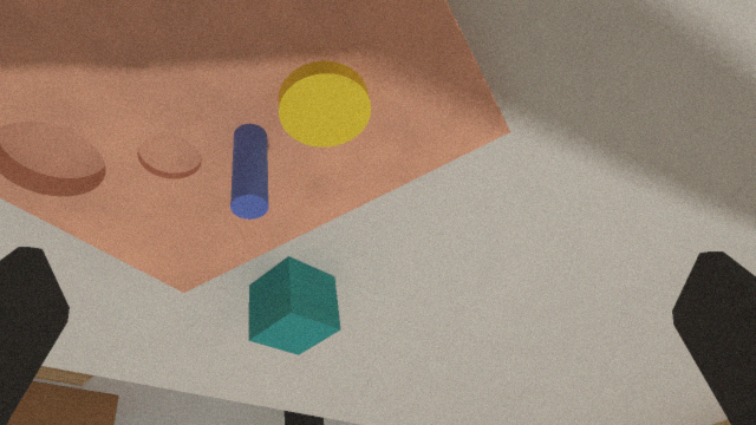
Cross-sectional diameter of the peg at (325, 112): 3.1cm
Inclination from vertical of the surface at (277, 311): 0°
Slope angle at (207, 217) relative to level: 0°
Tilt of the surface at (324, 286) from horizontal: 90°
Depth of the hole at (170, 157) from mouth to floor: 0.3cm
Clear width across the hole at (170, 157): 2.2cm
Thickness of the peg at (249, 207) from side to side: 1.2cm
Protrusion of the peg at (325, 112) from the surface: 0.7cm
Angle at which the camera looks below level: 39°
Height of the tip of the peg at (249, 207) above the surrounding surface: 3.4cm
